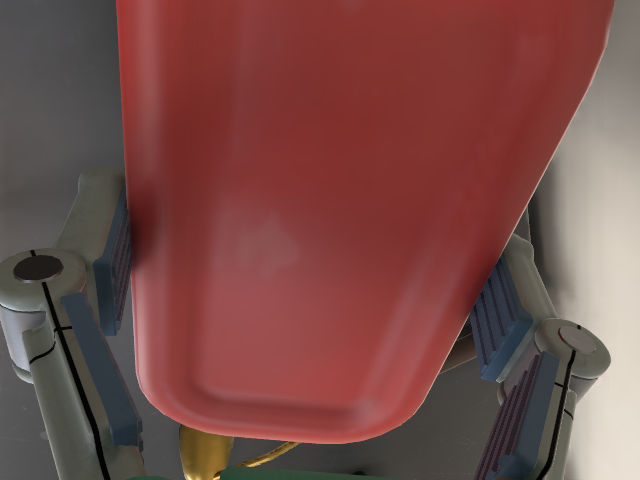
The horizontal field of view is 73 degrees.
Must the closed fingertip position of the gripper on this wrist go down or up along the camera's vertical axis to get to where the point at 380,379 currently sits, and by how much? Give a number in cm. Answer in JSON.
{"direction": "down", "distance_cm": 4.7}

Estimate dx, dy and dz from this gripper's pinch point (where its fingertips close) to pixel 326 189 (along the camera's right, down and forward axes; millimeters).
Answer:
(3, -13, -20)

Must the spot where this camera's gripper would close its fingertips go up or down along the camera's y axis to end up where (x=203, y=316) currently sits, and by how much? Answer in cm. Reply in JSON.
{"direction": "down", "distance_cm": 2.2}

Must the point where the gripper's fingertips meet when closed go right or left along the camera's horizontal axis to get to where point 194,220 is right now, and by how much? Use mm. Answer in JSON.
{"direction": "left", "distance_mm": 31}

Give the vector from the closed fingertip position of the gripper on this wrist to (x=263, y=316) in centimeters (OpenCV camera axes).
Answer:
(-1.5, 2.3, 0.3)

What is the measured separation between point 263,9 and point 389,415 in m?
0.132

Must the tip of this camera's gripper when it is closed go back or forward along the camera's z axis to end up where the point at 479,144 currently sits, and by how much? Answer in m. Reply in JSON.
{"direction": "back", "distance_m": 0.026}

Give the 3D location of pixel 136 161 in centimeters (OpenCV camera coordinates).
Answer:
(-4.1, -1.8, 9.7)

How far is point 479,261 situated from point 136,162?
8.9cm

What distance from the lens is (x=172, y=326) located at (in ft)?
0.411

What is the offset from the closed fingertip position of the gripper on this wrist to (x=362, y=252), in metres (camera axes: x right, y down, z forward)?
(0.013, 0.003, -0.009)

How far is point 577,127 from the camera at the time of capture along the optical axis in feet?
0.601

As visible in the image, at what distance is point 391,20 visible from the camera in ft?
0.283

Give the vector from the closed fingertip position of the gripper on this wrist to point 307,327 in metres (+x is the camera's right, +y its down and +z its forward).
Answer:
(-0.002, 0.027, 0.006)

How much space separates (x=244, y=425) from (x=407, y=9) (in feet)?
0.451

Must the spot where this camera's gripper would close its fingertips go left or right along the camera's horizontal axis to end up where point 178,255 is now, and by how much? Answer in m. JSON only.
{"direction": "left", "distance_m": 0.035}

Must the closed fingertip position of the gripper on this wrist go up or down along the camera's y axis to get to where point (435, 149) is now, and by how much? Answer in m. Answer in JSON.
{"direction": "up", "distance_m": 0.022}

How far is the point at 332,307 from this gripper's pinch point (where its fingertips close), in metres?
0.020

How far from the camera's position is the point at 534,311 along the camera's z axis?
9.9cm

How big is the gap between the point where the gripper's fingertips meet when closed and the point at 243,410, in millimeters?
70
